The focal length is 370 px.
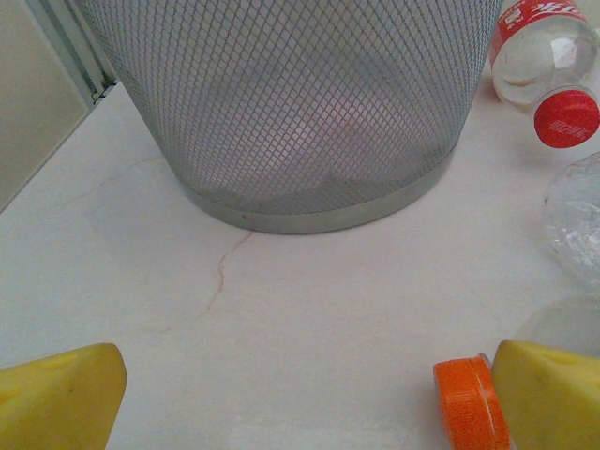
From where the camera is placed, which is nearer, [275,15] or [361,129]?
[275,15]

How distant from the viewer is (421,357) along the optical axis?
0.526 feet

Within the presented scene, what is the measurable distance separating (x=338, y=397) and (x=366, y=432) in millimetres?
17

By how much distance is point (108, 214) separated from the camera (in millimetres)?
252

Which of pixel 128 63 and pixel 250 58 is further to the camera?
pixel 128 63

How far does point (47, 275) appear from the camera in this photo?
0.723 feet

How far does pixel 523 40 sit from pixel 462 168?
98mm

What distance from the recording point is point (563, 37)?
0.777 ft

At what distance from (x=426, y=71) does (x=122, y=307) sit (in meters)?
0.191

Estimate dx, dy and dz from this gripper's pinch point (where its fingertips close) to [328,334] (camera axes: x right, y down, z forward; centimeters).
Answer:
(1.2, 1.7, 7.9)

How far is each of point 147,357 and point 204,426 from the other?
1.81 inches

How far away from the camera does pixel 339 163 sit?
0.177 metres

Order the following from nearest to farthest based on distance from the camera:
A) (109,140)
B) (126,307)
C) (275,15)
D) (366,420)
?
(275,15) < (366,420) < (126,307) < (109,140)

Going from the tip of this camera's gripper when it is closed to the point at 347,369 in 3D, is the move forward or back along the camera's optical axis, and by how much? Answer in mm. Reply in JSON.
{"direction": "forward", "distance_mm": 67}

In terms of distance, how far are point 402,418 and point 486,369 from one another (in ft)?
0.131

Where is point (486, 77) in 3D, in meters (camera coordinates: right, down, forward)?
(0.159, -0.126, 0.313)

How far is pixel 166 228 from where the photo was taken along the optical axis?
235mm

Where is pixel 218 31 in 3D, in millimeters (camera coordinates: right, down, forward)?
(-29, -70, 132)

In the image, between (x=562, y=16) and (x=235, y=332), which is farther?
(x=562, y=16)

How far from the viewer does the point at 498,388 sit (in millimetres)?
92

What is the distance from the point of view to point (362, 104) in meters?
0.157

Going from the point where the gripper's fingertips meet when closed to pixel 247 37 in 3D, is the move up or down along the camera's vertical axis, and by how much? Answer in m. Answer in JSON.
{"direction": "up", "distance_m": 0.100}

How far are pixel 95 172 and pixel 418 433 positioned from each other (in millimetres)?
281

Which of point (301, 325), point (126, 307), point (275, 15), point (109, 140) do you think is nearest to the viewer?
point (275, 15)

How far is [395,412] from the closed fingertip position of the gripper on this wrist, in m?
0.076

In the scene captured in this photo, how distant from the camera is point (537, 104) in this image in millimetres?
218

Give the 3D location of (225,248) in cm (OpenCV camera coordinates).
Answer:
(-4.4, 1.4, 21.7)
